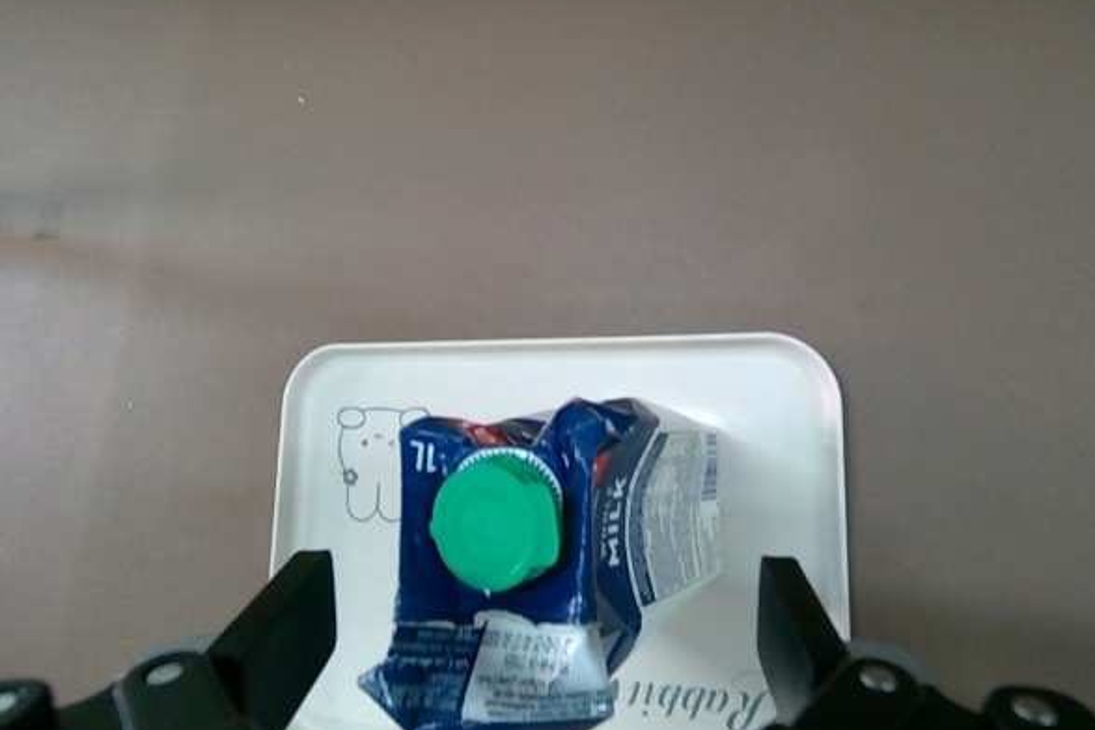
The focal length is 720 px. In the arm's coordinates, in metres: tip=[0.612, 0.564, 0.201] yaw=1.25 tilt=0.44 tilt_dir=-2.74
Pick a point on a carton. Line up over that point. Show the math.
Carton: at (541, 607)
Going straight down, the gripper lands at: (565, 569)
Error right in the image ≈ -0.006 m
Error up in the image ≈ -0.008 m
Image right, in the arm's axes = (cos(yaw), sin(yaw)) = (cos(1.25), sin(1.25)) = (0.315, 0.949)
Image up, in the arm's axes = (-sin(yaw), cos(yaw)) = (-0.949, 0.315)
Move = error right × image right + error up × image up = -0.006 × (0.315, 0.949) + (-0.008) × (-0.949, 0.315) = (0.006, -0.008) m
Target = tip + move = (0.612, 0.564) + (0.006, -0.008) = (0.618, 0.556) m
Length of the move = √(0.006² + (-0.008)²) = 0.010 m
Lined up already (within 0.02 m)? 0.010 < 0.02, so yes
